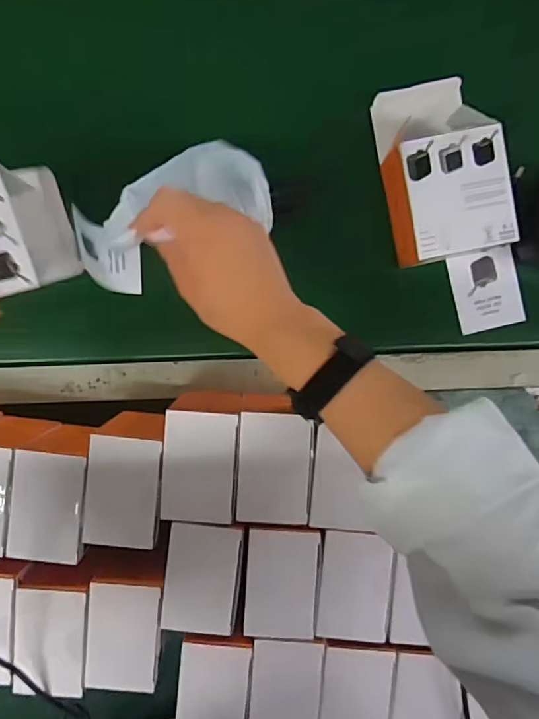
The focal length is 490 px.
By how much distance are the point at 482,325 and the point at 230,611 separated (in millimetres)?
390

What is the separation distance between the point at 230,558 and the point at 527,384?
0.365 metres

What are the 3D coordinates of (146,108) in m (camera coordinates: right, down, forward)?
(-0.150, -0.304, 0.588)

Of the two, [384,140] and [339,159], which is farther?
[339,159]

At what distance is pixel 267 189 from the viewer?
0.427m

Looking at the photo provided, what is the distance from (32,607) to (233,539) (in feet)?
0.619

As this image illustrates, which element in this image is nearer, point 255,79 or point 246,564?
point 246,564

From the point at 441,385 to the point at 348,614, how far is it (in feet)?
0.831

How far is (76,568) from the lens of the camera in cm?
42.3

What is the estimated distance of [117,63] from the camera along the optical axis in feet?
1.871

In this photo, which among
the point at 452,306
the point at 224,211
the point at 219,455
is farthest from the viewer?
the point at 452,306

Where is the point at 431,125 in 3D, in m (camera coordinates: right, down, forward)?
(0.167, -0.243, 0.514)

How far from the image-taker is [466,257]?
0.531 meters

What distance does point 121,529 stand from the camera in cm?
41.9

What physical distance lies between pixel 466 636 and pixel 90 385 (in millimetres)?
411

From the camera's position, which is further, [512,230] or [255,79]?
[255,79]

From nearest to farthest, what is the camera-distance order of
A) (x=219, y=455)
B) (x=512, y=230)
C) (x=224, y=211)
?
1. (x=224, y=211)
2. (x=219, y=455)
3. (x=512, y=230)

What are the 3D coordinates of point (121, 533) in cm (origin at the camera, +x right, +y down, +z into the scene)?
(-13.0, 15.2, 42.0)

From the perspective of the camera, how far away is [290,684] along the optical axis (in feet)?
1.415

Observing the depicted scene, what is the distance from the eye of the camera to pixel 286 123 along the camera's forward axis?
23.00 inches

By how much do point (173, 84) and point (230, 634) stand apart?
1.957ft

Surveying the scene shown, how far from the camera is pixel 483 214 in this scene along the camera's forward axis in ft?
1.541

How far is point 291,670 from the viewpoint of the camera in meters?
0.431
